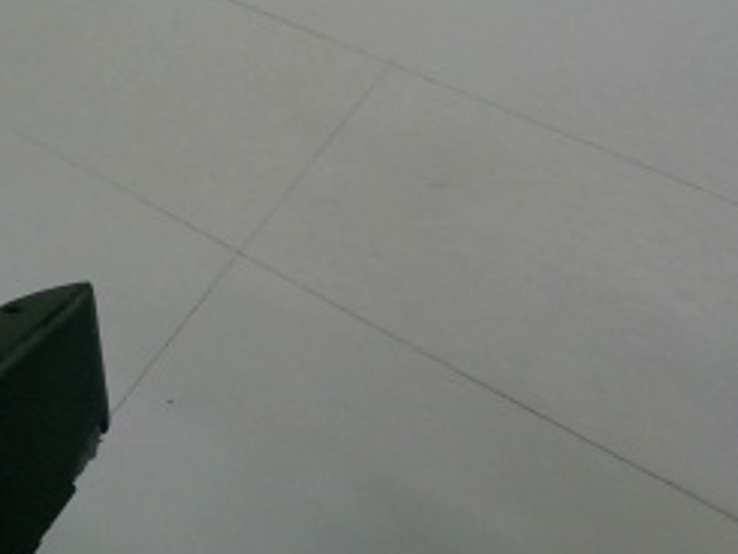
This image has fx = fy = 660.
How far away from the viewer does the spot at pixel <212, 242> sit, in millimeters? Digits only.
205
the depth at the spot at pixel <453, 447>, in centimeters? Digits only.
17.3
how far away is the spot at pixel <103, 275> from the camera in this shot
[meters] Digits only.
0.200
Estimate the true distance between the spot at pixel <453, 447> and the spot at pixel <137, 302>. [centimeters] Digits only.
10.2
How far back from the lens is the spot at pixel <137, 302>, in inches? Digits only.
7.7
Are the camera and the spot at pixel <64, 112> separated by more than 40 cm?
no
